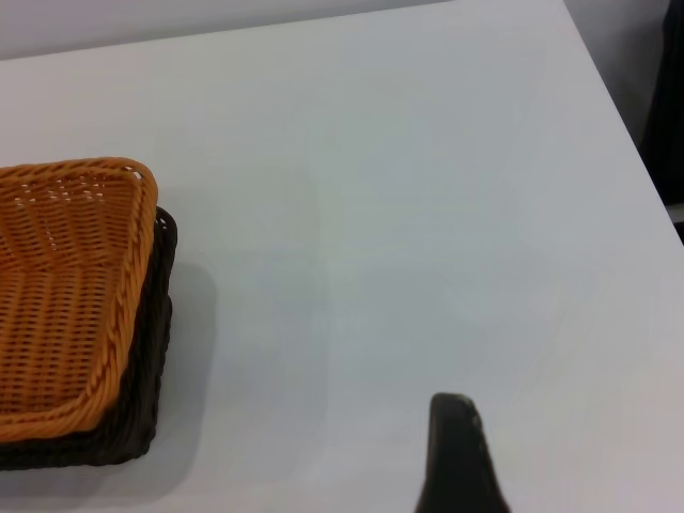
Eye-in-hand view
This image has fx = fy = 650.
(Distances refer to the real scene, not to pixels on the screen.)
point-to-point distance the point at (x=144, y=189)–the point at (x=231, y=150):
210 mm
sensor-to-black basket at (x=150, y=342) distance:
439 mm
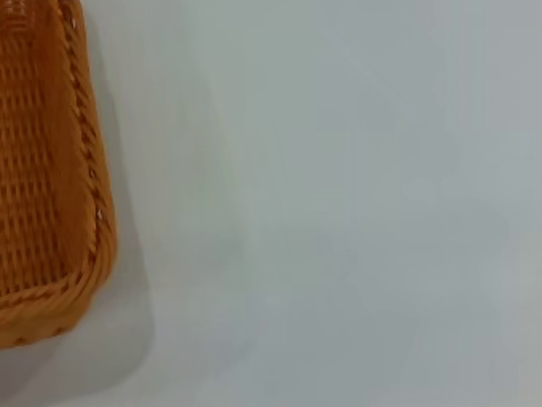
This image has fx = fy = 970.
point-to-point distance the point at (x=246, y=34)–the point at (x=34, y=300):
272 mm
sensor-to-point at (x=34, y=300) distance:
439 mm
